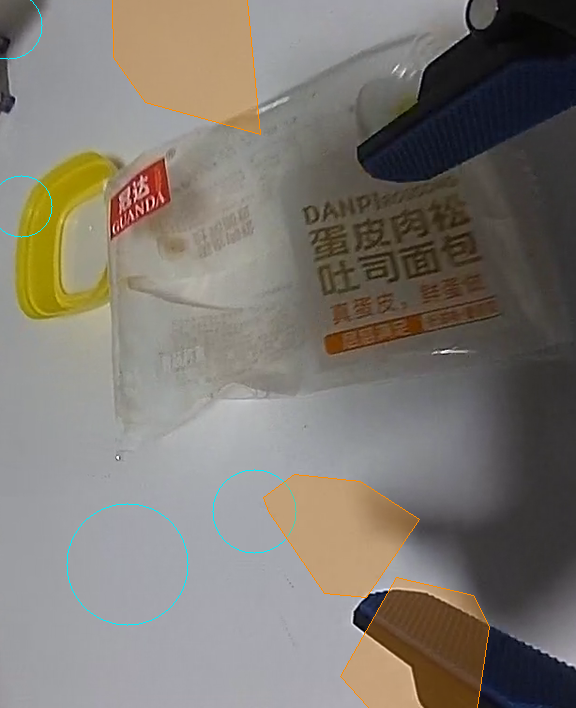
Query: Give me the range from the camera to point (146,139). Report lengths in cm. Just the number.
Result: 23.4
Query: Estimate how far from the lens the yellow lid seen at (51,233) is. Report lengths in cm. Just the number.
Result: 25.5
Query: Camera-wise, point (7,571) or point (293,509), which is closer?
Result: point (293,509)
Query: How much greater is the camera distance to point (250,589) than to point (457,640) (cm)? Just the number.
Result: 9.5
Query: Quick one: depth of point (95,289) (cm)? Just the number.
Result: 23.2
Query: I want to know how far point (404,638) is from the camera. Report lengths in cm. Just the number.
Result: 9.1
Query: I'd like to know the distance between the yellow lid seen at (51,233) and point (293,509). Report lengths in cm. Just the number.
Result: 17.5
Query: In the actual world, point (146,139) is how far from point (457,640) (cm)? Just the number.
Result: 22.4
